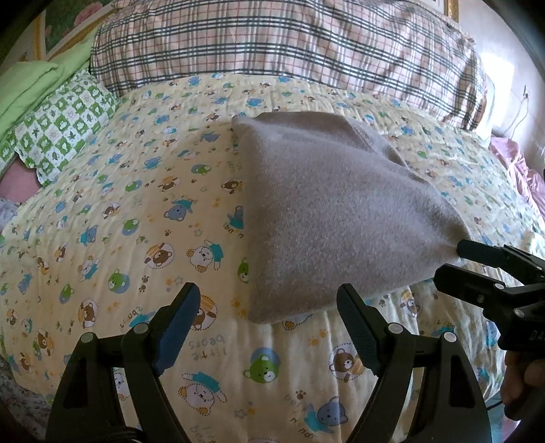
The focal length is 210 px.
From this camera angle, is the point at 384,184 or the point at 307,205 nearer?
the point at 307,205

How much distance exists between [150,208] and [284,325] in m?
0.204

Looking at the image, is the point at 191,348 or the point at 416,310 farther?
the point at 416,310

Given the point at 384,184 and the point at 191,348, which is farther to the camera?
the point at 384,184

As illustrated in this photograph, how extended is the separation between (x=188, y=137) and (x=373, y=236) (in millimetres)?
340

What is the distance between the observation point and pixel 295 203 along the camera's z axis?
0.162 m

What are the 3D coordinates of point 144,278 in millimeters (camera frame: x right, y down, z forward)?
(-117, 47, 170)

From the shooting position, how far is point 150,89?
427mm

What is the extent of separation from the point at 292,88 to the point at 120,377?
0.588m

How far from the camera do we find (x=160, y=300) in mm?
159

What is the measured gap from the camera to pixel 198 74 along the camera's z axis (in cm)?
44.4

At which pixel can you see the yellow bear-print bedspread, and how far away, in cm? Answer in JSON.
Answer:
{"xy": [135, 204], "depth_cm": 23.6}

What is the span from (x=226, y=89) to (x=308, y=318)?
51.0 cm

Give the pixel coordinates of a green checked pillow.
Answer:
[60,129]

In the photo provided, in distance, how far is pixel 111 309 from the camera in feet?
0.476

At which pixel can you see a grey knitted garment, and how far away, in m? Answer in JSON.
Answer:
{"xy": [323, 210], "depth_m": 0.161}

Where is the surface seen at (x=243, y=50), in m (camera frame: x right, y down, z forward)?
(-0.063, -0.460, 0.394)

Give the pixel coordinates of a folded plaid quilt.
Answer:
(272,43)

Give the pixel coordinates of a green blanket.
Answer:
(27, 89)

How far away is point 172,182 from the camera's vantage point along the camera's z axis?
26.3 cm

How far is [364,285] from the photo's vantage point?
13.8 centimetres

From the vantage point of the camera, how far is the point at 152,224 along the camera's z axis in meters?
0.215
